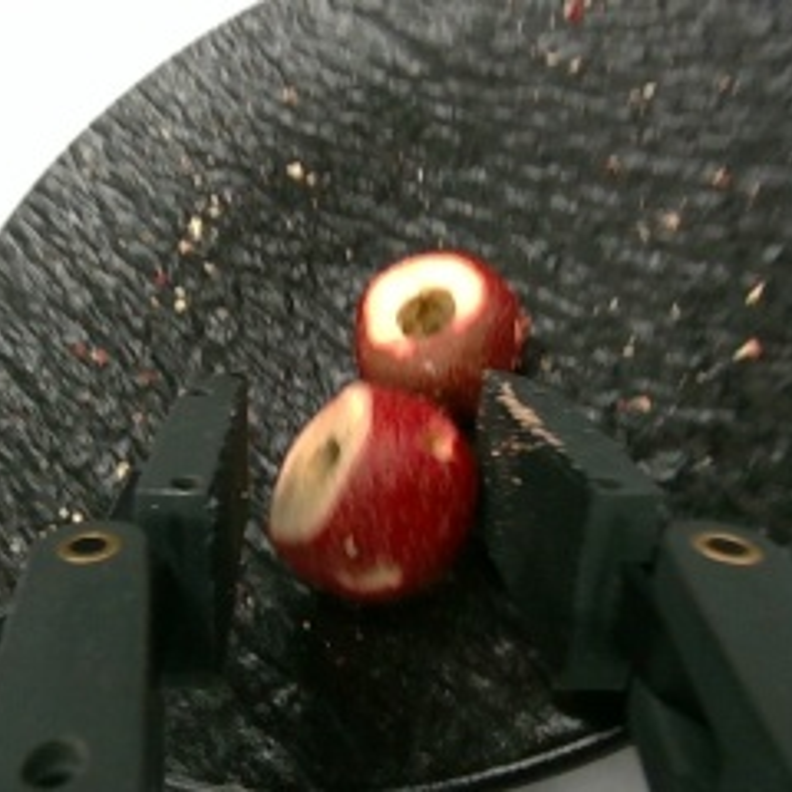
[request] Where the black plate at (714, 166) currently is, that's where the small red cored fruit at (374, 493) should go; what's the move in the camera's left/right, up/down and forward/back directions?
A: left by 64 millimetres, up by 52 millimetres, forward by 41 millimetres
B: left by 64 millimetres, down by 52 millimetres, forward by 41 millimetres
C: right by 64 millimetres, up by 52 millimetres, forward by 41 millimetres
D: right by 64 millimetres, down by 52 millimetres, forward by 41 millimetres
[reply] C
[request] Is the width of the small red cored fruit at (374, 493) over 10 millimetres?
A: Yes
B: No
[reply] A
